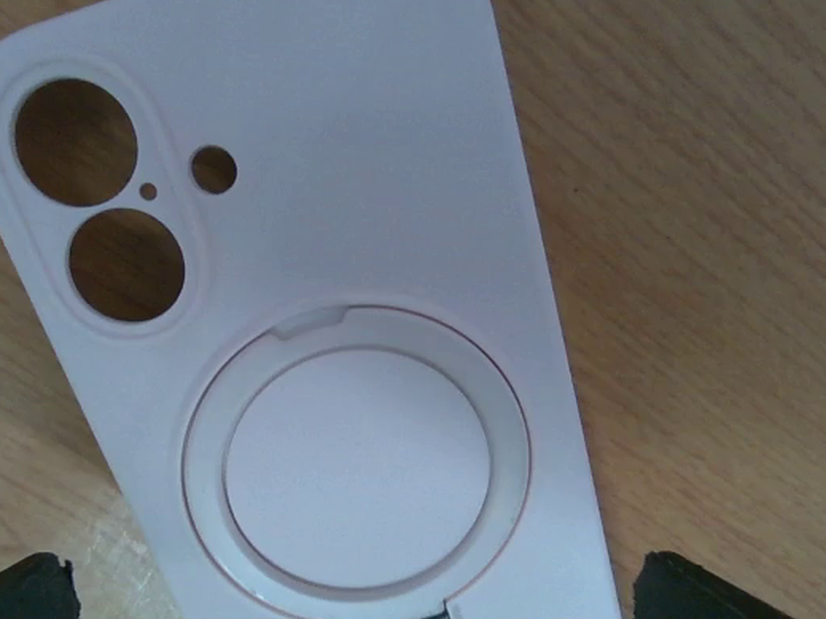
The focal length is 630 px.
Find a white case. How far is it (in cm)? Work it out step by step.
Position in the image: (342, 444)
Endpoints: (91, 424), (557, 325)
Size in pixels = sqrt((557 - 91)**2 + (424 - 325)**2) = 476 px
Physical size ~ 7.4 cm
Depth = focal length * physical size / size in pixels = 630 * 7.4 / 476 = 9.8 cm
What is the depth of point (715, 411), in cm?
11.6
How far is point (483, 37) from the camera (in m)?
0.085
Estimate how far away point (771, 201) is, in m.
0.106
